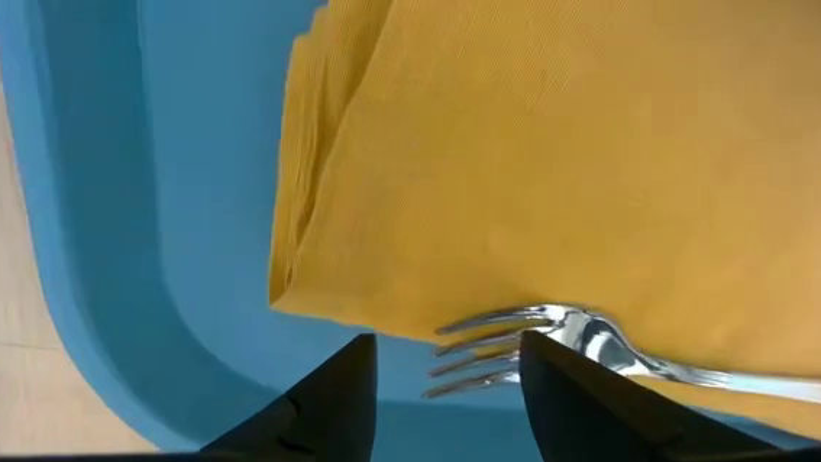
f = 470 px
Query: Going to the fork located at <581, 328> and then back again, does the gripper move rightward first, in the camera's view?
(A) no (B) yes
Result: B
Query: Which side edge of the image, left or right, would the fork located at <581, 328> reach if pushed sideways along the longest route out?
(A) right (B) left
Result: B
